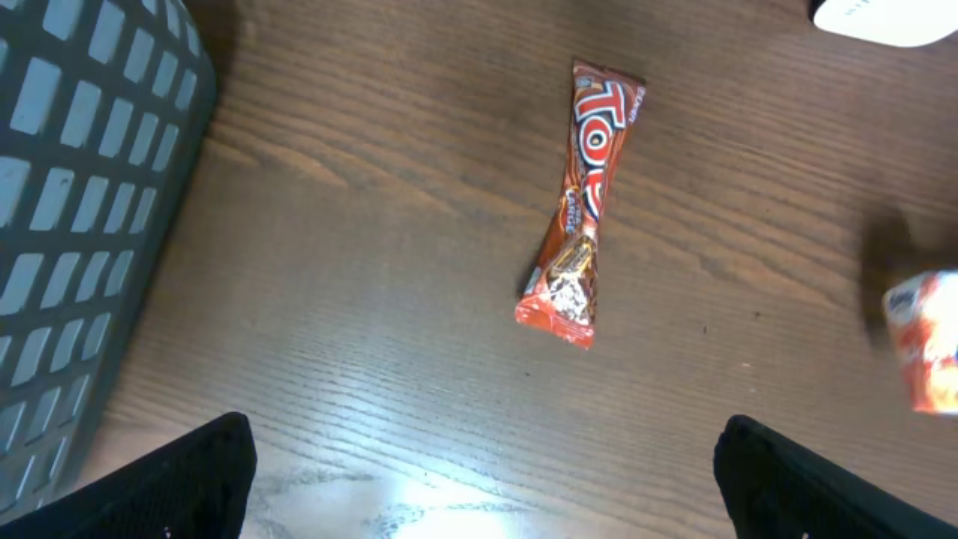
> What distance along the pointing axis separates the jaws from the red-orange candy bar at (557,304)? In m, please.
Approximately 0.192 m.
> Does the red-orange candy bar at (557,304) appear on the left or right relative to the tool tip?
Right.
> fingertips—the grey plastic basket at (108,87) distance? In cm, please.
Approximately 22.1 cm.
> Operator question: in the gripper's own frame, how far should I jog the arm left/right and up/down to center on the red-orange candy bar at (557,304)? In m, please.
0.047 m right and 0.080 m down.
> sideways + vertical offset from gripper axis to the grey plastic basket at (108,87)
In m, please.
0.158 m left and 0.052 m up.
